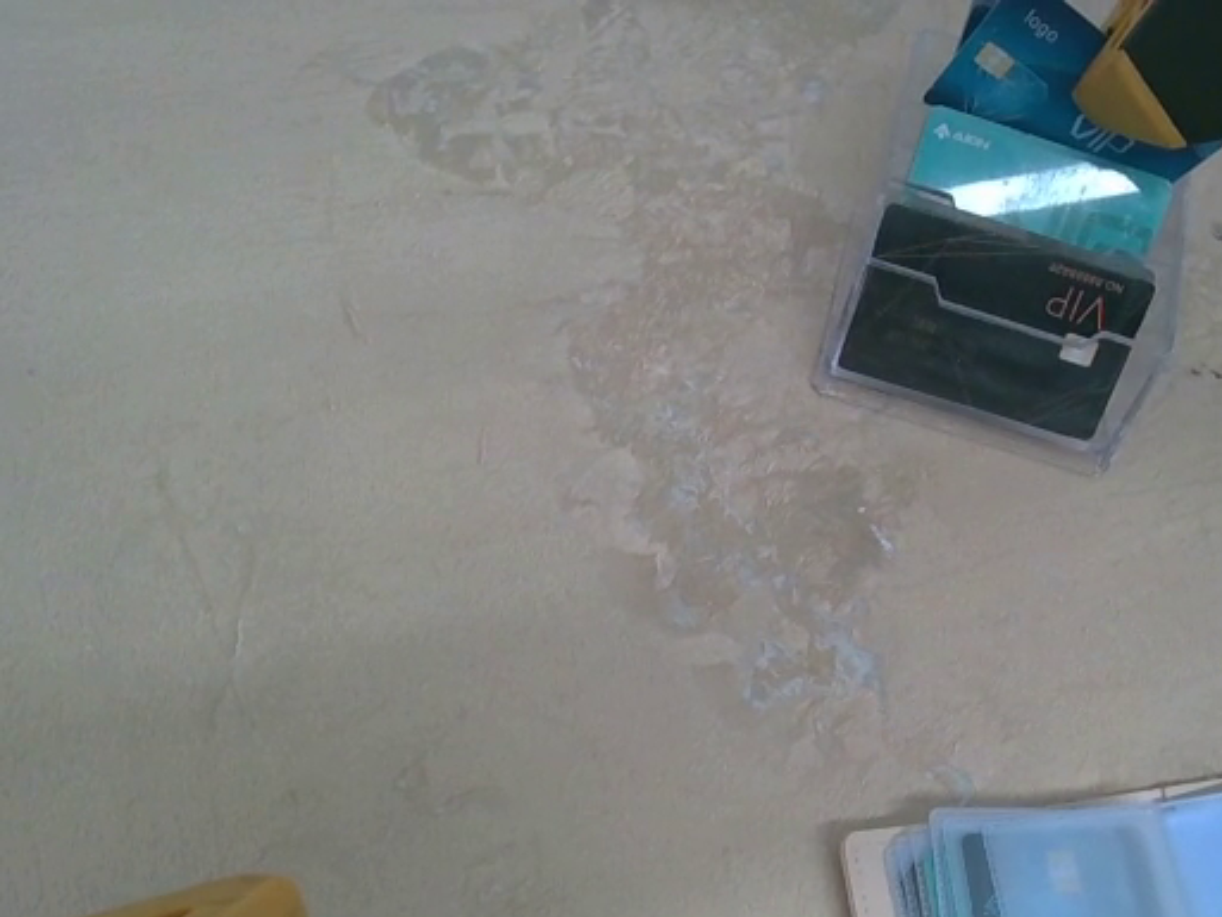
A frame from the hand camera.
Which half of the picture would contain the blue VIP card at pixel [1018, 65], right or left, after a flip that keeps the top and bottom edges where they are?
left
Scanning this photo from bottom to top, which do you reach first, the blue VIP card at pixel [1018, 65] or the dark VIP credit card at pixel [949, 284]?
the dark VIP credit card
